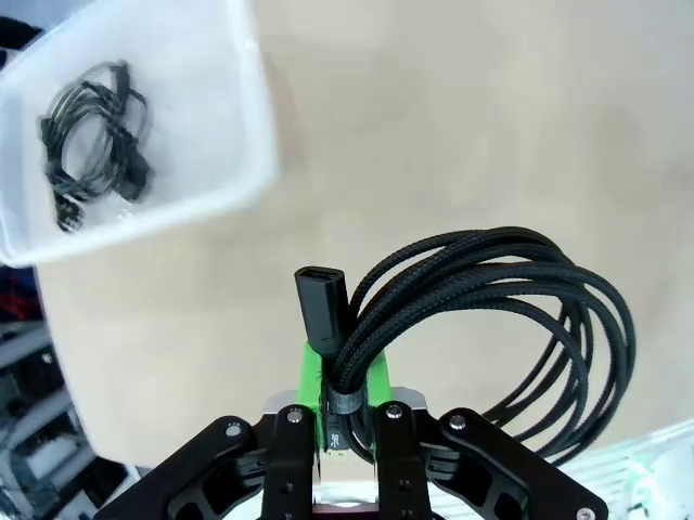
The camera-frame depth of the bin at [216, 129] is 14.1 inches.
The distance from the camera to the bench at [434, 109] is 13.5 inches.
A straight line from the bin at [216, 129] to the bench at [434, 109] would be 8.3 inches long.
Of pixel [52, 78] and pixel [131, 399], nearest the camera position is pixel [52, 78].
